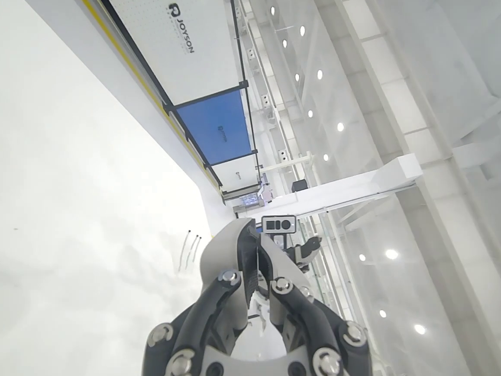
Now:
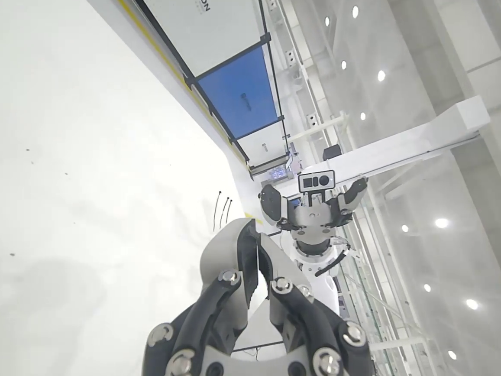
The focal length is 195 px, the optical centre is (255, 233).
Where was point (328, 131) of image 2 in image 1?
[296, 166]
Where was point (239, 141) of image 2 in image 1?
[214, 167]
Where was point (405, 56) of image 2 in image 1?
[359, 112]
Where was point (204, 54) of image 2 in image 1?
[184, 87]
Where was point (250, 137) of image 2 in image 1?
[224, 165]
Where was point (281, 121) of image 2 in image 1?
[254, 154]
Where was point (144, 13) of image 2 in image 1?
[128, 42]
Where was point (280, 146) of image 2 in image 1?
[253, 175]
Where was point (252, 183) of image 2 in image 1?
[224, 207]
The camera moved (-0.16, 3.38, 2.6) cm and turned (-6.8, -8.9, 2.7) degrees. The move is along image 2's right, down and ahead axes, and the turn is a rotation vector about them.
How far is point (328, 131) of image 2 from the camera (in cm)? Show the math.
Same point in image 1: (296, 166)
Lens distortion: small
Without the rotation = (296, 166) rotated by (6.8, 8.9, -2.7) degrees = (328, 132)
Disparity in y = 132 - 131 = 1 px, too small to triangulate
Depth by eye ≈ 477.2 cm
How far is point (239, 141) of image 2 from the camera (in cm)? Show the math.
Same point in image 1: (214, 167)
Lens distortion: small
Without the rotation = (214, 167) rotated by (6.8, 8.9, -2.7) degrees = (240, 143)
Disparity in y = 143 - 141 = 2 px, too small to triangulate
Depth by eye ≈ 312.1 cm
